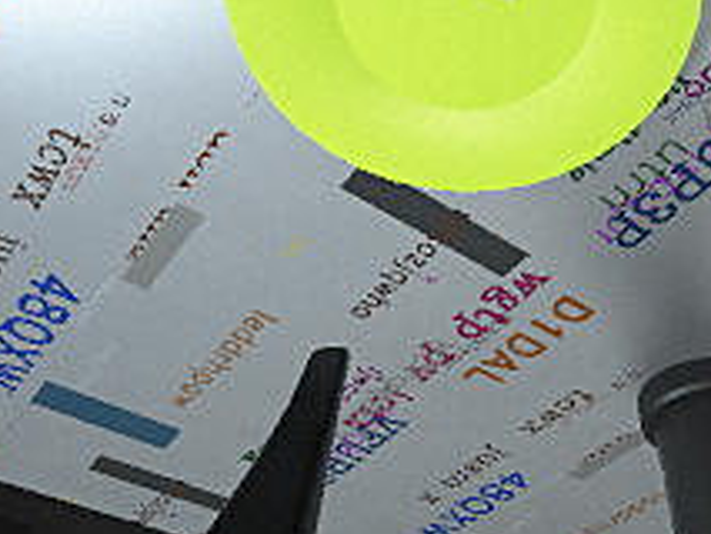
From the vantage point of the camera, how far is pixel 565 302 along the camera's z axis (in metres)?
0.42

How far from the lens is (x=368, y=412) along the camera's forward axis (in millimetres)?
527

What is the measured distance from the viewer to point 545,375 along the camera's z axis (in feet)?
1.56

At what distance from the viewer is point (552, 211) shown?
0.37 m

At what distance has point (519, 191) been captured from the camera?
365 millimetres

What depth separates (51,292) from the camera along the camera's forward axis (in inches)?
18.55

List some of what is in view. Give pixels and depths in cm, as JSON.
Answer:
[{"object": "plate", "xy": [428, 28], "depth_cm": 30.0}]
